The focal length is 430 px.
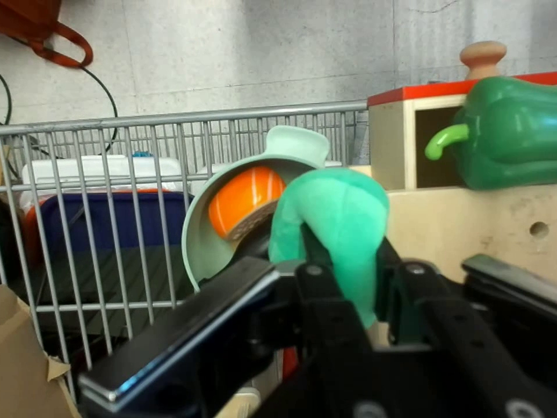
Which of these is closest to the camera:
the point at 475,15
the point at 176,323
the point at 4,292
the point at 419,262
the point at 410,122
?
the point at 176,323

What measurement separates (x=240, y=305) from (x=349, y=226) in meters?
0.054

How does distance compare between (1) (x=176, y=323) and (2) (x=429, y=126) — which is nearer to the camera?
(1) (x=176, y=323)

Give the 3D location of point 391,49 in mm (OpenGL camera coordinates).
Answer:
(251, 354, -951)

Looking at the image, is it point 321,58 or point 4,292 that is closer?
point 4,292

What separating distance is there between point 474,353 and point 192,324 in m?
0.061

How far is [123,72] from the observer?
975 mm

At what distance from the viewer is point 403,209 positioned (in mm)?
204

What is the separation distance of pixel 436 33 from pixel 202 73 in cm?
52.7

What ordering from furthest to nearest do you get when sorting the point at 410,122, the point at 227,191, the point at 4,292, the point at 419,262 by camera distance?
the point at 4,292 > the point at 227,191 > the point at 410,122 > the point at 419,262

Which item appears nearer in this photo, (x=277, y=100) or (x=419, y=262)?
(x=419, y=262)

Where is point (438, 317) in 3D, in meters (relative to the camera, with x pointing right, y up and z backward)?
(0.036, -0.025, -0.098)

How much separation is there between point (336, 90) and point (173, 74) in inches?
14.83

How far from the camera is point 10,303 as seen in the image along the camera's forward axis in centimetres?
33.3

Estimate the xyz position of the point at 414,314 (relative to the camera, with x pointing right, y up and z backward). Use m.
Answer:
(0.033, -0.026, -0.104)

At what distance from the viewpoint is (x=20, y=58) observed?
0.975 metres

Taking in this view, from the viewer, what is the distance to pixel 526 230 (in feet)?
0.669

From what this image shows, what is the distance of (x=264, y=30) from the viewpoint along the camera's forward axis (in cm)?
94.8

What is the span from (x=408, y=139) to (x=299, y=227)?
8.1 centimetres

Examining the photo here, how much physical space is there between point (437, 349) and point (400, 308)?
0.081 feet

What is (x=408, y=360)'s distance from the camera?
0.093 metres

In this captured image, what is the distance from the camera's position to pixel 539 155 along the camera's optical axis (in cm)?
17.7

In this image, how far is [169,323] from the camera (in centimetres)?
10.2
